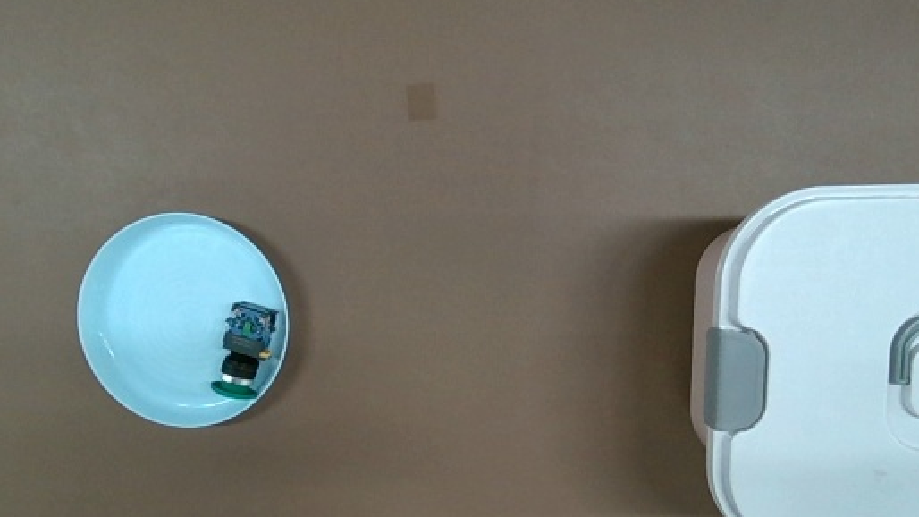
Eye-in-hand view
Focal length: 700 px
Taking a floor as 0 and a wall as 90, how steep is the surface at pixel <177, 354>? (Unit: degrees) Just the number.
1
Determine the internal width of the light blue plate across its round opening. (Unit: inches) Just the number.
6.7
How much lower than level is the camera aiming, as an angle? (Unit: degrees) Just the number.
87
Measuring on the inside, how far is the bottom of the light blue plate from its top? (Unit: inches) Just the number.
0.6
